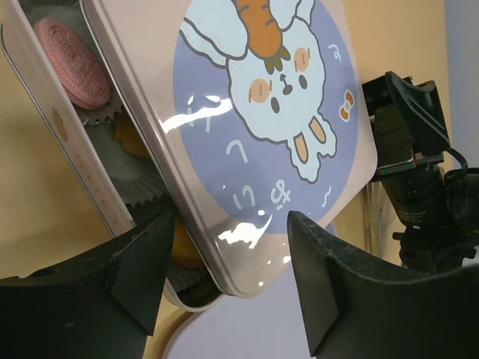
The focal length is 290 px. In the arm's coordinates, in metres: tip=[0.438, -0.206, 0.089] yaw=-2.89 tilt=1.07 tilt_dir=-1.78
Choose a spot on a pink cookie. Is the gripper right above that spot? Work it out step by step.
Pink cookie: at (73, 52)
Going straight down, the gripper lands at: (227, 215)
Error right in the picture ≈ -0.067 m
Error up in the picture ≈ 0.077 m
Picture right, in the arm's axes = (cos(yaw), sin(yaw)) = (cos(-2.89), sin(-2.89)) = (-0.969, -0.249)
Picture up, in the arm's axes = (-sin(yaw), cos(yaw)) = (0.249, -0.969)
Move = error right × picture right + error up × picture up = -0.067 × (-0.969, -0.249) + 0.077 × (0.249, -0.969) = (0.084, -0.058) m
New position = tip + move = (0.438, -0.206) + (0.084, -0.058) = (0.522, -0.264) m
Distance to move = √(0.084² + (-0.058)²) = 0.102 m
Lined up (within 0.02 m)? 0.102 ≥ 0.02, so no
